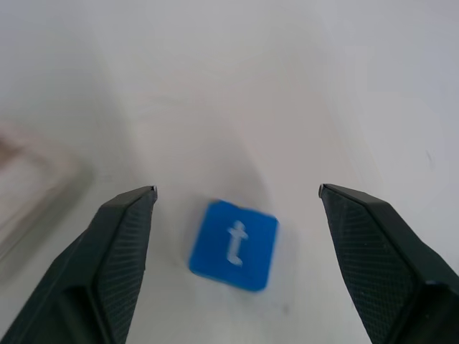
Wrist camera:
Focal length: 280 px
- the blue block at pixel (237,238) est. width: 3.0 centimetres
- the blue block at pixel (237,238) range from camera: 11.6 centimetres
